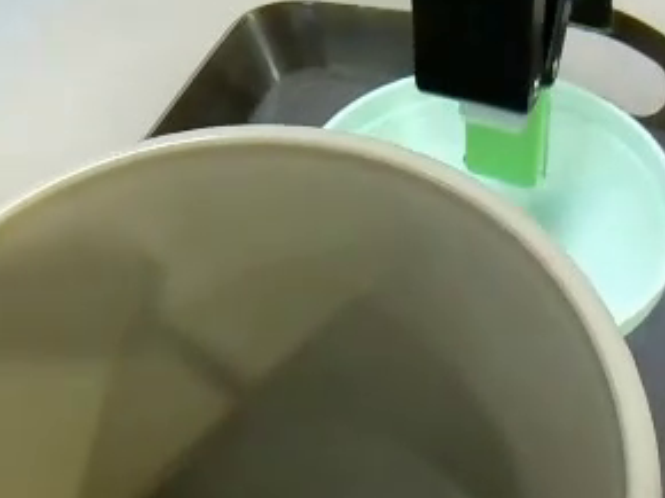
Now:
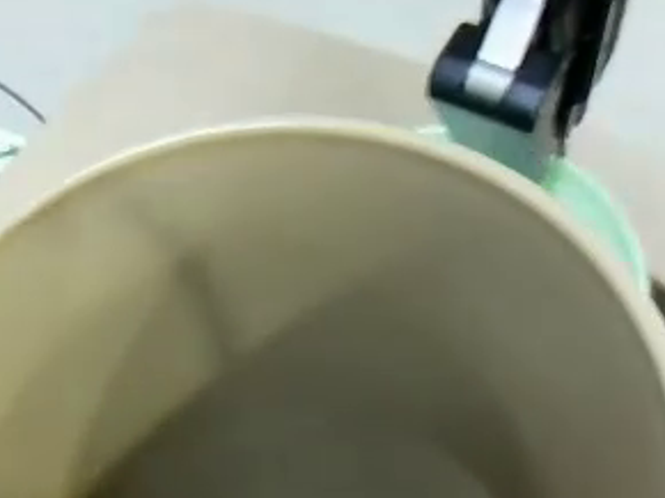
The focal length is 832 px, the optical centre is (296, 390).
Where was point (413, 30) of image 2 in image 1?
hidden
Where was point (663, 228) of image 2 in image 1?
out of view
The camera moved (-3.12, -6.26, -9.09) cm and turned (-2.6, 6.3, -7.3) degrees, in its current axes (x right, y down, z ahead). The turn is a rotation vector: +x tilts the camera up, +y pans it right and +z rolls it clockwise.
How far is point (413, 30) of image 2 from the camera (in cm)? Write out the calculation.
In image 1: hidden, so can't triangulate
Estimated depth ≈ 186.6 cm
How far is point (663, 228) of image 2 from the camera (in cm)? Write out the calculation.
In image 1: out of view, so can't triangulate
Estimated depth ≈ 44.4 cm
